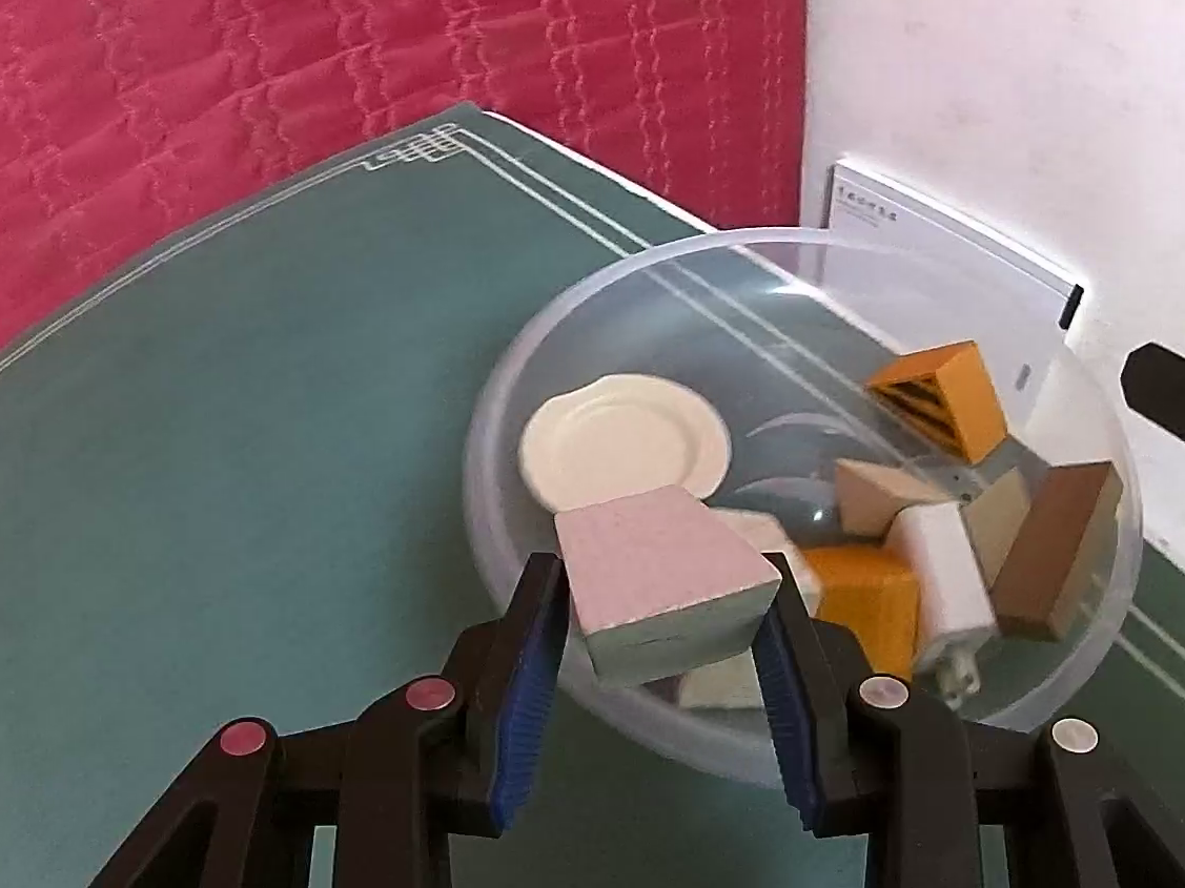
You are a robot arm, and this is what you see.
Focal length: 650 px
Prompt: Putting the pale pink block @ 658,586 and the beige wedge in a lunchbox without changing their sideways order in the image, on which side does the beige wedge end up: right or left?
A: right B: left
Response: A: right

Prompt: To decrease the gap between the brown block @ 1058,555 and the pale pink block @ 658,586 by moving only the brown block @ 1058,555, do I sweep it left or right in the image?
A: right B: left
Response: B: left

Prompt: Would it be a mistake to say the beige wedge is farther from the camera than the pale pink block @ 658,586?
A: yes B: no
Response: B: no

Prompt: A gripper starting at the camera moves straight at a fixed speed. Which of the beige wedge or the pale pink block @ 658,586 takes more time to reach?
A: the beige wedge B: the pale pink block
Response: A: the beige wedge

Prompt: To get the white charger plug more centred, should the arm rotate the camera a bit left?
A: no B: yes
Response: A: no

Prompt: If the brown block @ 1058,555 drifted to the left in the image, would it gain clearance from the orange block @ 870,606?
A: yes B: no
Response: B: no

